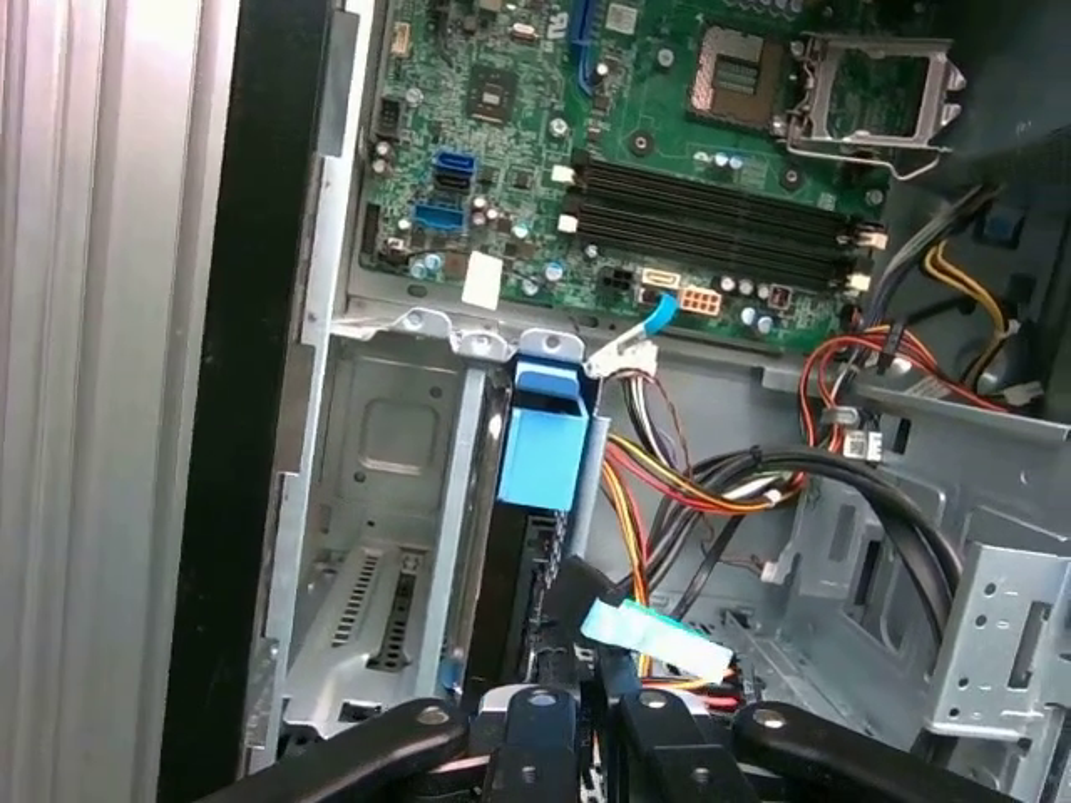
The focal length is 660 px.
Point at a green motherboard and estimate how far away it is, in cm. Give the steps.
Location: (663, 96)
Endpoints: (379, 105), (886, 183)
Apparent span = sqrt((886 - 379)^2 + (183 - 105)^2) = 513 px
Real span ≈ 24.5 cm
Distance = focal length * real span / apparent span = 660 * 24.5 / 513 = 31.5 cm
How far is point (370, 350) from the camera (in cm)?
32.5
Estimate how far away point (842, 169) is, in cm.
32.0
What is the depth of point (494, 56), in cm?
29.8
